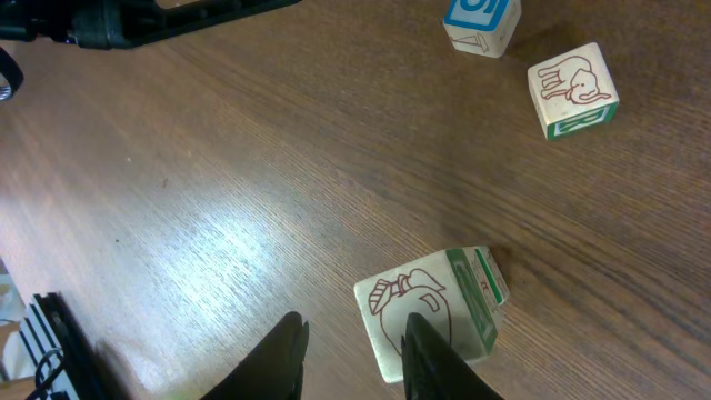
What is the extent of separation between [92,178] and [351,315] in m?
0.358

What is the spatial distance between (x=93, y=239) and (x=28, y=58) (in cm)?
34.6

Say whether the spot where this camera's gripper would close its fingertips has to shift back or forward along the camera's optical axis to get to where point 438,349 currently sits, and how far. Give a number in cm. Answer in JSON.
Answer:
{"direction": "back", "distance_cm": 2.3}

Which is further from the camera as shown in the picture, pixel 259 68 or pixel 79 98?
pixel 79 98

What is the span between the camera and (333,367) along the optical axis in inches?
9.53

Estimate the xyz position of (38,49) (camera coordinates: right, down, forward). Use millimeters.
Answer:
(-455, -216, 518)

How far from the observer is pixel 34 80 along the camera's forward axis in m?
0.512

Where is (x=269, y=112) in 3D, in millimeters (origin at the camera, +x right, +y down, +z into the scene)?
(-68, -70, 294)

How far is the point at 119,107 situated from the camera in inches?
15.79

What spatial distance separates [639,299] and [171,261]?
34.3 centimetres

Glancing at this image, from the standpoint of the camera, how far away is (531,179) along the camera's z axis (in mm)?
199

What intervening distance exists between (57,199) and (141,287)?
209mm

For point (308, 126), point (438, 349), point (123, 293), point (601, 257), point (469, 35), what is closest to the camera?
point (438, 349)

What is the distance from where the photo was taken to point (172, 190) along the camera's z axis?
0.340 m

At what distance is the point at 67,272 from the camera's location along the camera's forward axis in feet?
1.364

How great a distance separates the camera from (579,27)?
197 mm

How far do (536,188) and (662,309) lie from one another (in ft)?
0.257

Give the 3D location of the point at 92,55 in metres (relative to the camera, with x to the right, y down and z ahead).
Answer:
(-0.321, -0.178, 0.442)

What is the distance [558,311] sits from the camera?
18.6cm

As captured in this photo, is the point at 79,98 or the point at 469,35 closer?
the point at 469,35

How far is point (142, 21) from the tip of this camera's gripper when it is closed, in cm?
12.3

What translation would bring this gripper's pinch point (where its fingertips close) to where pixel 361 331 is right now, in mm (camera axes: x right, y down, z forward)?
(6, 52, 141)

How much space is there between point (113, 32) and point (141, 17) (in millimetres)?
11

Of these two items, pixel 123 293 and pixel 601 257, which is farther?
pixel 123 293

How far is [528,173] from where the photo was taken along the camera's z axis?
0.200 m

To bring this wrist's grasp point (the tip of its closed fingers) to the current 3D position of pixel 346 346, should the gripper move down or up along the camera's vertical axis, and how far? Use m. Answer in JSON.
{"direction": "down", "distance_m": 0.063}

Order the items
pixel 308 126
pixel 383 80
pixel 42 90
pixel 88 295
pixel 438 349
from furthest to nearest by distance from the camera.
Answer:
1. pixel 42 90
2. pixel 88 295
3. pixel 308 126
4. pixel 383 80
5. pixel 438 349
